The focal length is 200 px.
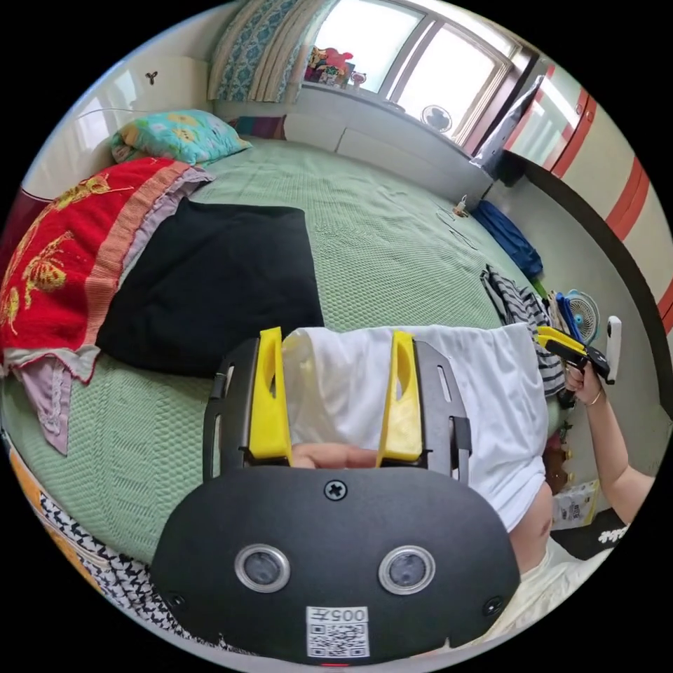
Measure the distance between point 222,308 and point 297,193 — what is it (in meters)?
0.416

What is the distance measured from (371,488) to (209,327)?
0.200 m

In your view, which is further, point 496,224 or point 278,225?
point 496,224

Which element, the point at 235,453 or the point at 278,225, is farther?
the point at 278,225

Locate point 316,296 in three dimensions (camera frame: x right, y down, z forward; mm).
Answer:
(-28, -56, 240)

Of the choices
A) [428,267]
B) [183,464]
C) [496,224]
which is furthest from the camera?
[496,224]

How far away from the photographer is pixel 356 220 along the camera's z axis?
0.399 meters

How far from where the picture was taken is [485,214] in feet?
3.847

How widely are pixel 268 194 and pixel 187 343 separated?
0.420 metres

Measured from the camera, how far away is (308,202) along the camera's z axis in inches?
15.70

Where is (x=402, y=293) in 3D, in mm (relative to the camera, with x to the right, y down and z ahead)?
(104, -78, 305)

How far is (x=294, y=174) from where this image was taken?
19.58 inches

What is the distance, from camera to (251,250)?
248mm

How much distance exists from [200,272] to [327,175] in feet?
2.102

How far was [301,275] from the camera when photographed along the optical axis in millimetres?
251

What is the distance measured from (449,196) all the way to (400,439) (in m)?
1.936

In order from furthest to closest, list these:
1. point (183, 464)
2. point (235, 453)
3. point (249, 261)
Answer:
point (249, 261) → point (183, 464) → point (235, 453)

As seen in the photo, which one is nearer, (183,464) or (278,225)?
(183,464)

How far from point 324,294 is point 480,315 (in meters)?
0.370

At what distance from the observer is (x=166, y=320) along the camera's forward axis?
161 millimetres

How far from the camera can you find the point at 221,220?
261 mm

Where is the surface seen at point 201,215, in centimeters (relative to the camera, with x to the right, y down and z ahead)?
(-24.1, -21.9, 25.1)

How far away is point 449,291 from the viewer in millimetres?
372
